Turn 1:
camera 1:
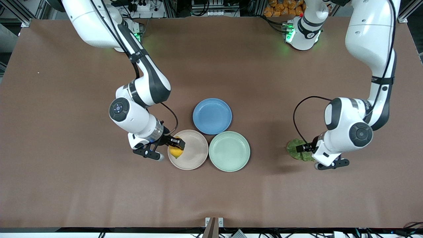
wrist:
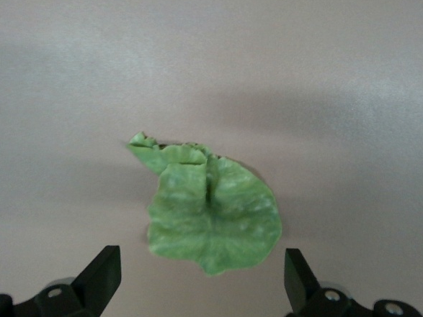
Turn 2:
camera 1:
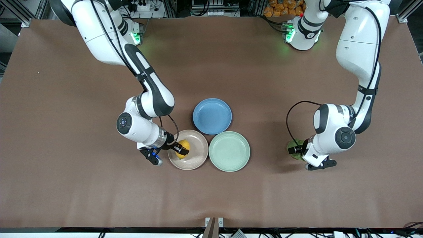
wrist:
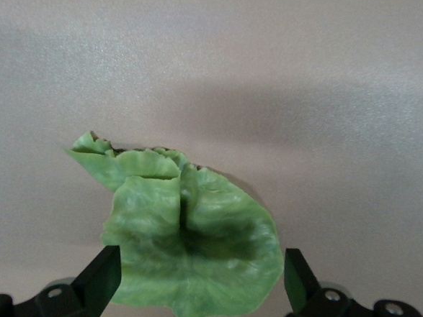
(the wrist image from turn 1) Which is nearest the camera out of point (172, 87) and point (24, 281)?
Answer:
The closer one is point (172, 87).
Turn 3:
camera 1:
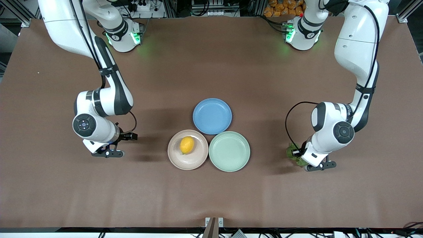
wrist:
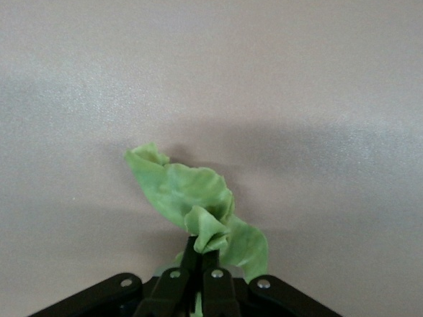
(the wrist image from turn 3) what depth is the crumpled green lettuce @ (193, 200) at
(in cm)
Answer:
Its depth is about 15.6 centimeters.
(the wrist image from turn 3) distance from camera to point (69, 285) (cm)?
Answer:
It's 18.6 centimeters away.
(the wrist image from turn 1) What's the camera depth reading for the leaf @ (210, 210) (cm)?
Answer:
23.3 centimeters.
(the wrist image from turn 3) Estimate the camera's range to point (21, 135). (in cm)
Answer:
It's roughly 17.5 centimeters from the lens.
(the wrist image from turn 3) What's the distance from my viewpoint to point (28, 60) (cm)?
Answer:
Around 17.0 centimeters.
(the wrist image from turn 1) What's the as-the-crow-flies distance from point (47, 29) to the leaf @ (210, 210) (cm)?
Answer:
18.8 centimeters or so.
